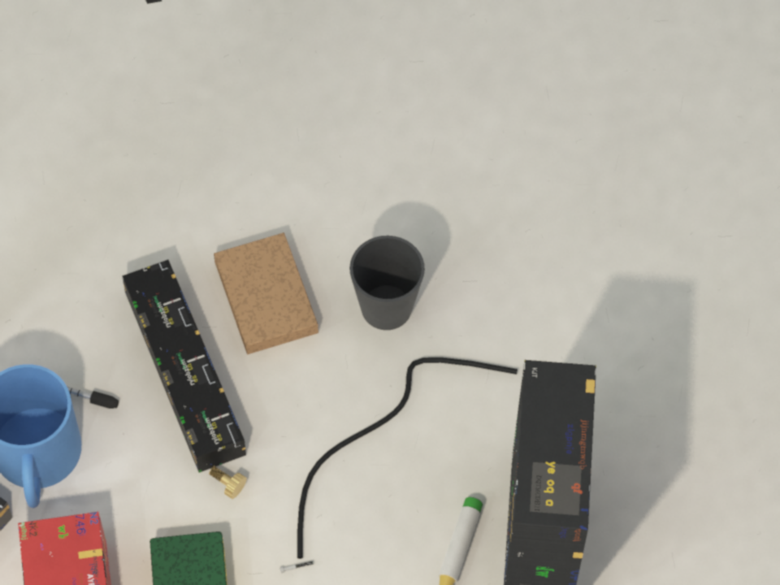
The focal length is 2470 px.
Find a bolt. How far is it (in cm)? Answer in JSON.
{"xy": [229, 481], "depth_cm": 226.4}
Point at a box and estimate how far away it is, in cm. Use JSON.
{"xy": [184, 366], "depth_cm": 230.2}
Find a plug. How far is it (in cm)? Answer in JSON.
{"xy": [96, 398], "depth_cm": 231.4}
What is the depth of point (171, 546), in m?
2.220
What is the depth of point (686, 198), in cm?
243.0
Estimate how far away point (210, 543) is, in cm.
222.2
